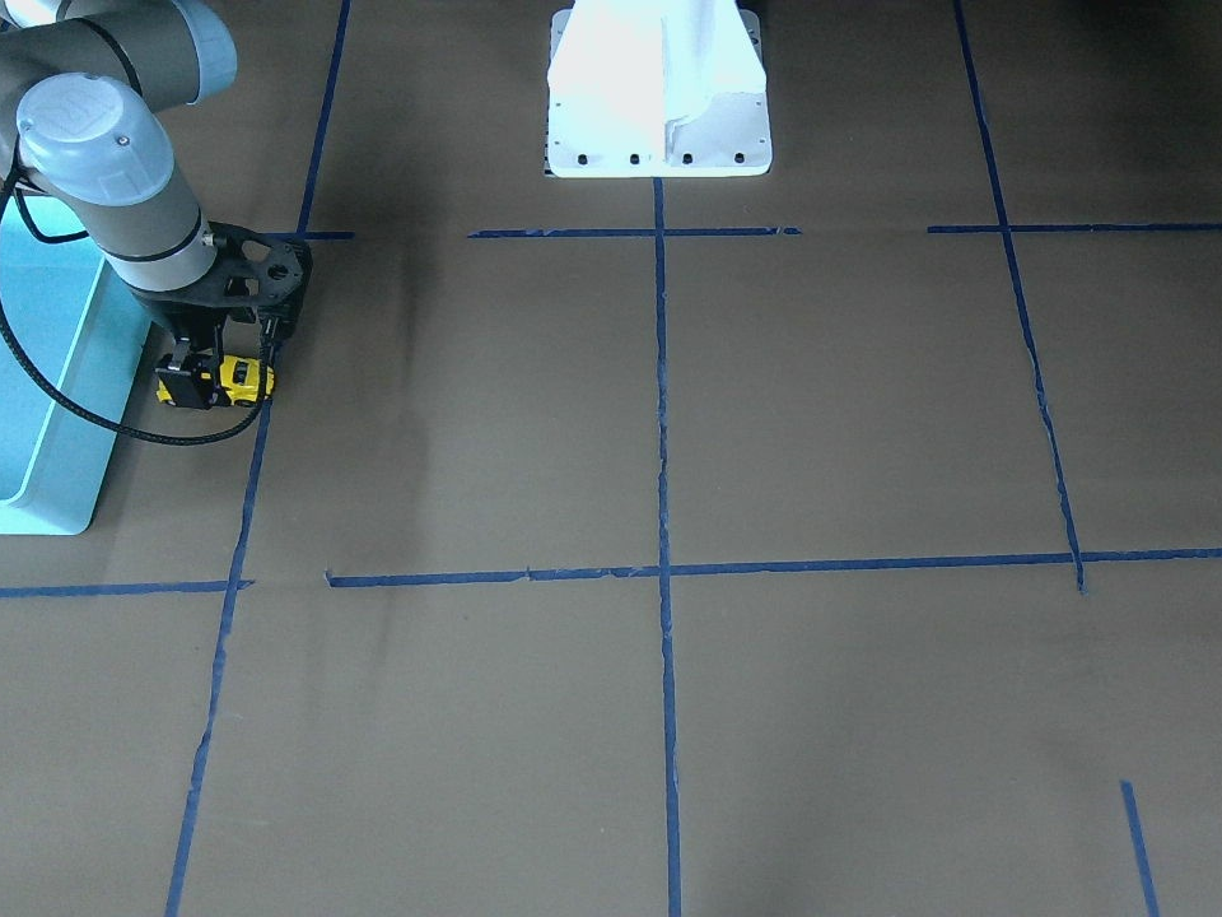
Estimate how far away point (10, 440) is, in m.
0.851
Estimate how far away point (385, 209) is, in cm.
99.2
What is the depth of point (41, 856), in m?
0.716
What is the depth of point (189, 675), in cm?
77.8
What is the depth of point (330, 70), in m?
1.070
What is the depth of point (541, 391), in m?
0.909
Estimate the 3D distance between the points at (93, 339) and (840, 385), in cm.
71.8
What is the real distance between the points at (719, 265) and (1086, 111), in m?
0.528
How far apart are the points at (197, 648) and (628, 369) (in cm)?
47.3
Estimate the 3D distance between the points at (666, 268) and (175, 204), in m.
0.480
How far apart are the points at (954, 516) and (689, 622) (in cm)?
28.2
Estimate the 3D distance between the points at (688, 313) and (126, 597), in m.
0.600
